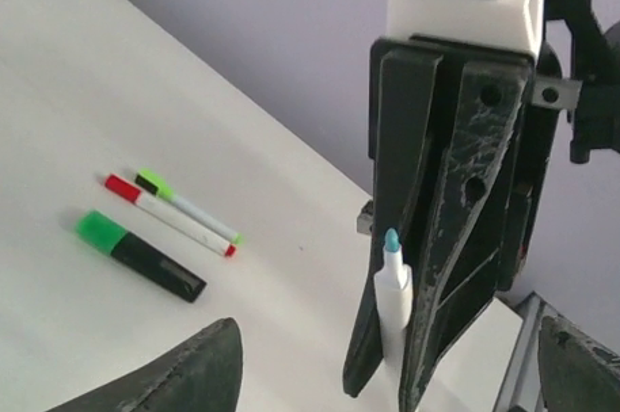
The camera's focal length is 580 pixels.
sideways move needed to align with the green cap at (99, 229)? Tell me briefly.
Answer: Probably 228 mm left.
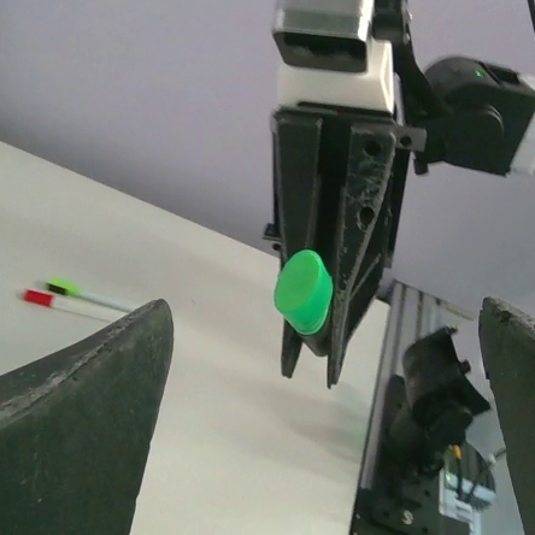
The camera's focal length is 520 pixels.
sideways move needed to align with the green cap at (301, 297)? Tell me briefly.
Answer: Probably 10 mm left.
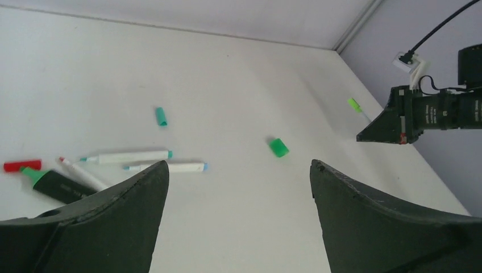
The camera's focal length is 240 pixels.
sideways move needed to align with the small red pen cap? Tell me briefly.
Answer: Probably 250 mm left.
